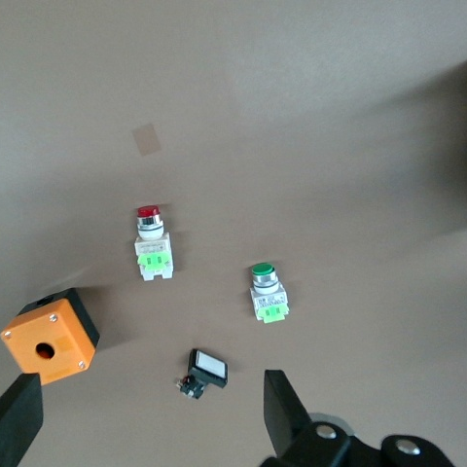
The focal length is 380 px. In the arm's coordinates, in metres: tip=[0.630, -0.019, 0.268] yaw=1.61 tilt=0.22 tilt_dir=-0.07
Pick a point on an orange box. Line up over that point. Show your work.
Orange box: at (52, 338)
Going straight down, the gripper lands at: (175, 219)
Gap right in the image ≈ -0.133 m
Gap up in the image ≈ -0.112 m
Image right, in the arm's axes = (cos(yaw), sin(yaw)) = (cos(1.61), sin(1.61)) = (-0.039, 0.999)
Image up, in the arm's axes = (-sin(yaw), cos(yaw)) = (-0.999, -0.039)
Move = gap right * image right + gap up * image up = -0.133 * (-0.039, 0.999) + (-0.112) * (-0.999, -0.039) = (0.117, -0.128) m
New position = tip + move = (0.630, -0.019) + (0.117, -0.128) = (0.747, -0.147) m
Length of the move = sqrt(0.117^2 + (-0.128)^2) = 0.173 m
Already lined up (within 0.02 m)? 0.173 >= 0.02, so no
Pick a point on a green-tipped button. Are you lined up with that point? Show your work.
Green-tipped button: at (261, 269)
Going straight down, the gripper lands at: (175, 219)
Gap right in the image ≈ 0.097 m
Gap up in the image ≈ -0.056 m
Image right, in the arm's axes = (cos(yaw), sin(yaw)) = (cos(1.61), sin(1.61)) = (-0.039, 0.999)
Image up, in the arm's axes = (-sin(yaw), cos(yaw)) = (-0.999, -0.039)
Move = gap right * image right + gap up * image up = 0.097 * (-0.039, 0.999) + (-0.056) * (-0.999, -0.039) = (0.052, 0.099) m
New position = tip + move = (0.630, -0.019) + (0.052, 0.099) = (0.682, 0.080) m
Length of the move = sqrt(0.052^2 + 0.099^2) = 0.112 m
Lined up (within 0.02 m)? 0.112 >= 0.02, so no
